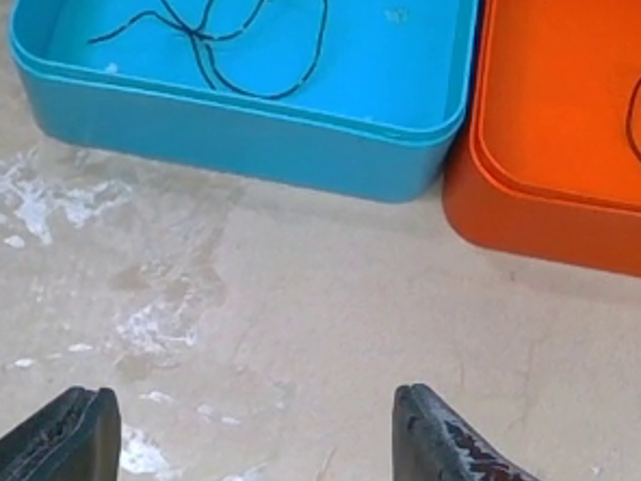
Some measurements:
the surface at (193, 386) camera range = 37.1cm.
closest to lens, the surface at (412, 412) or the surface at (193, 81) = The surface at (412, 412).
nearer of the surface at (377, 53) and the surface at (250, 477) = The surface at (250, 477).
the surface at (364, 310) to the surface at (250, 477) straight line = 8.3cm.
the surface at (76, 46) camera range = 42.3cm.
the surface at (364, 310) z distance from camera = 39.0cm.
